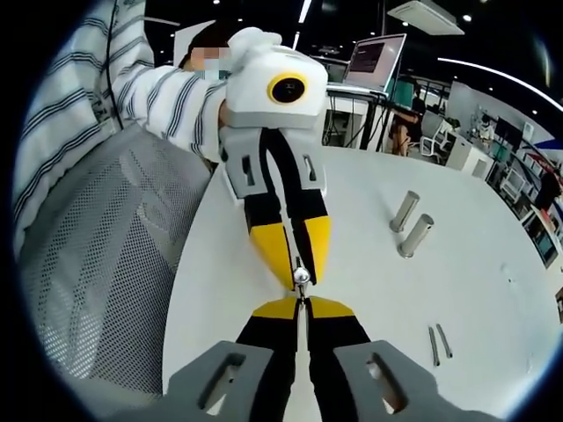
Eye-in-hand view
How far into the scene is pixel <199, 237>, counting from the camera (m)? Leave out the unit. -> 0.218
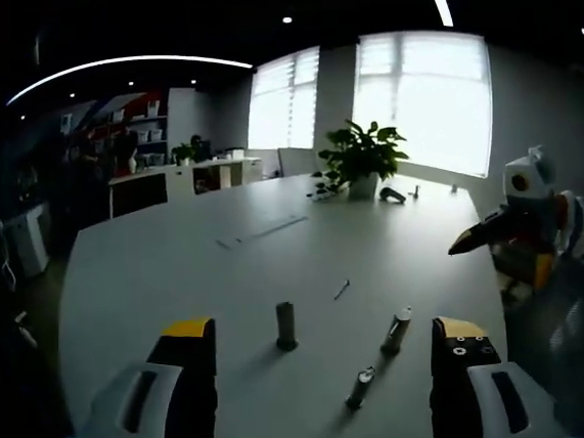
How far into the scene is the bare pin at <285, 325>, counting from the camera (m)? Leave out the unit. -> 0.216
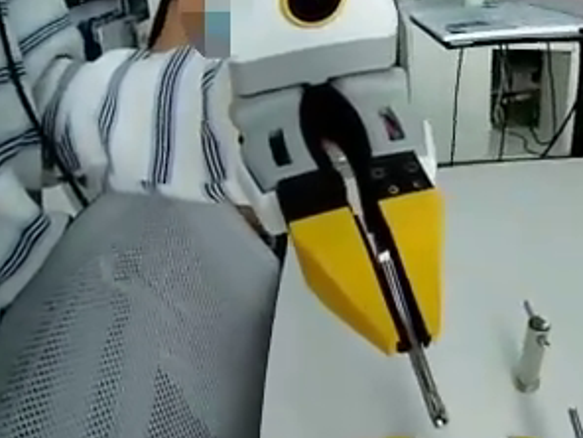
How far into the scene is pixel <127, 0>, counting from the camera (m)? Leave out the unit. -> 3.691
